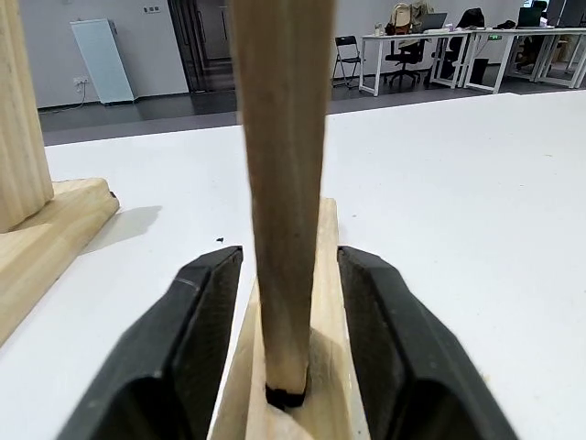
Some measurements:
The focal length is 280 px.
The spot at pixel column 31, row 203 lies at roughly 18.9cm from the camera.
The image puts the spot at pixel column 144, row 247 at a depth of 20.2cm.
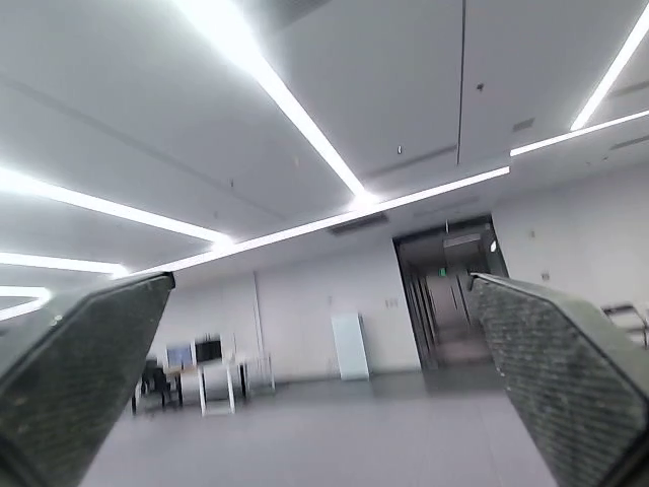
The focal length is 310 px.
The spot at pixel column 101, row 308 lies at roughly 6.6cm from the camera.
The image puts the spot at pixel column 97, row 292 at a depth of 6.6cm.
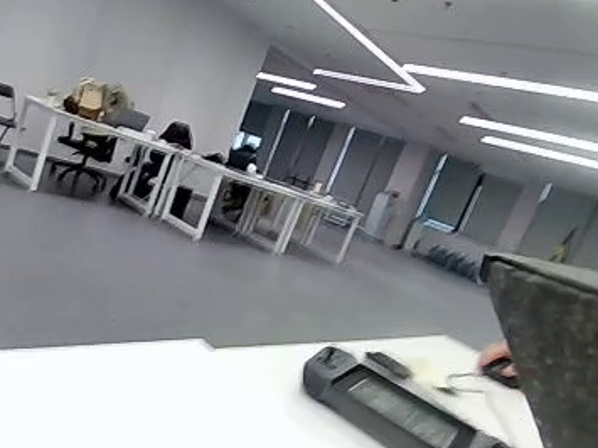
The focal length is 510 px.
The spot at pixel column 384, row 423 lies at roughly 47.6cm from the camera.
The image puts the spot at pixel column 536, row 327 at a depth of 8.3cm.
